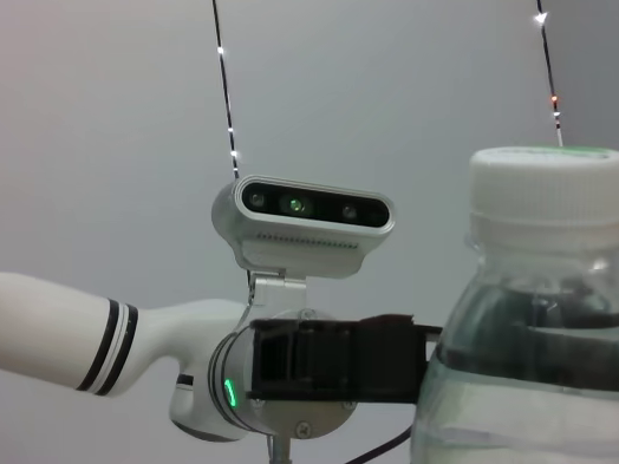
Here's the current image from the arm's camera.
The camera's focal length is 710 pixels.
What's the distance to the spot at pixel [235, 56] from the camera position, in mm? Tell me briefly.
The depth is 830 mm.
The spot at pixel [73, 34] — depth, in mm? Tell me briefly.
I'd say 797 mm.
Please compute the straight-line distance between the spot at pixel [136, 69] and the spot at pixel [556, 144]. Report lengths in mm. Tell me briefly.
It's about 508 mm.
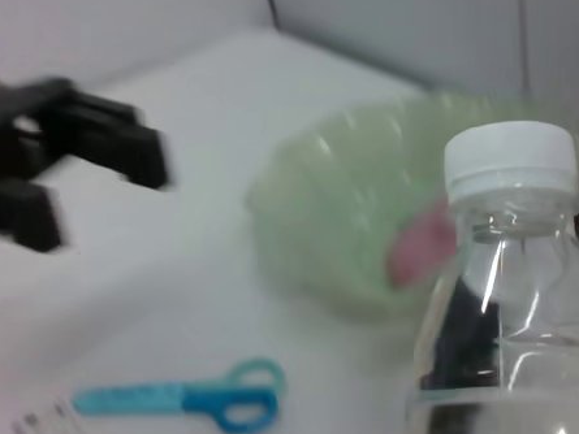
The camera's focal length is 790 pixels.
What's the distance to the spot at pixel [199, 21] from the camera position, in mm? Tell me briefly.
The depth is 885 mm.
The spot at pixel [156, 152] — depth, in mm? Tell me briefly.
I'd say 391 mm.
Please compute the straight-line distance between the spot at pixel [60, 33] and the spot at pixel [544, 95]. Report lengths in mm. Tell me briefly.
It's about 491 mm.
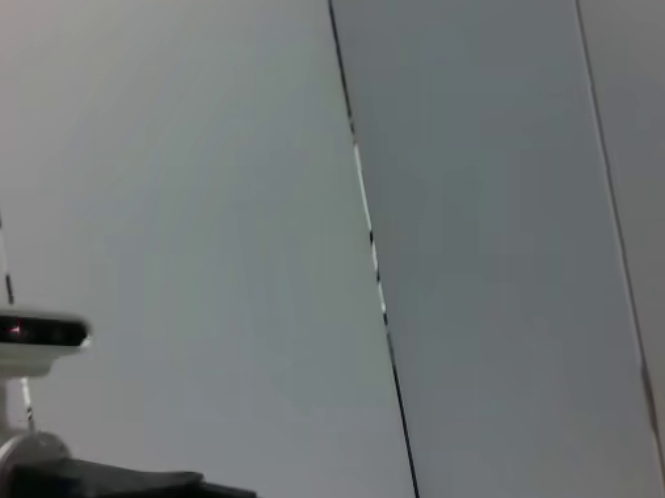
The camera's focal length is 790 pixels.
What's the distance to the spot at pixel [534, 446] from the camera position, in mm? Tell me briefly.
The depth is 711 mm.
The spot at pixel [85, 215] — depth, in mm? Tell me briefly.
I'd say 825 mm.
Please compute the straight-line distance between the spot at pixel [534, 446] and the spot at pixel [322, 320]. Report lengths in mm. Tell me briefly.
It's about 292 mm.
